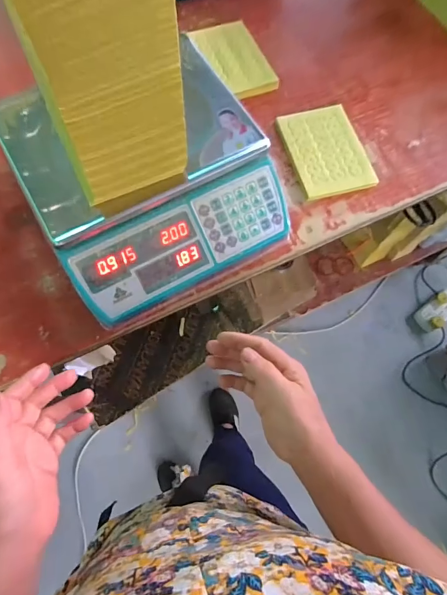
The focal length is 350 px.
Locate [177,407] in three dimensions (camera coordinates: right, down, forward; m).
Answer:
(-0.168, 0.403, 1.261)

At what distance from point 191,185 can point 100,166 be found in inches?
4.59

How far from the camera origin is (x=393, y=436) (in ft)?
4.177

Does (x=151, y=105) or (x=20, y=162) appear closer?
(x=151, y=105)

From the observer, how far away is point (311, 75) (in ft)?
2.153

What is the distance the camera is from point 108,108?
328 mm

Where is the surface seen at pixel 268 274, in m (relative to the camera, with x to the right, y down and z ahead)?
(0.116, -0.057, 0.944)

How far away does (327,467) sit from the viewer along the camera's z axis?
32.1 centimetres

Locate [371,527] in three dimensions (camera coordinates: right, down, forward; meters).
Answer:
(0.131, 0.206, 0.312)

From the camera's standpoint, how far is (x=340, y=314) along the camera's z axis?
1572 mm

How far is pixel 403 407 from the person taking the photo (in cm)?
130.9

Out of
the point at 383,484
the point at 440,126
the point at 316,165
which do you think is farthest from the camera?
the point at 383,484

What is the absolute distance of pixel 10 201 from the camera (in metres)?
0.535

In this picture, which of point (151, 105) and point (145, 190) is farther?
point (145, 190)

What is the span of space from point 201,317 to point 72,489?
71.5cm

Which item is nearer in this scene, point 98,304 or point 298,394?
point 298,394

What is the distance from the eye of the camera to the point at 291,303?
1.070m

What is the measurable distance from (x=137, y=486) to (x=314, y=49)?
1.292 meters

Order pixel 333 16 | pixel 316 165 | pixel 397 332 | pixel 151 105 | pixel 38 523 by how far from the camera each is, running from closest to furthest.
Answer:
pixel 38 523
pixel 151 105
pixel 316 165
pixel 333 16
pixel 397 332

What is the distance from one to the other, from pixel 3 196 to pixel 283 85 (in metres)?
0.497

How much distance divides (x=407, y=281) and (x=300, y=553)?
1475 millimetres

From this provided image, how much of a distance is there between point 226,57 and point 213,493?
687mm

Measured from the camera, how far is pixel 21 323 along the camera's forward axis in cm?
45.8
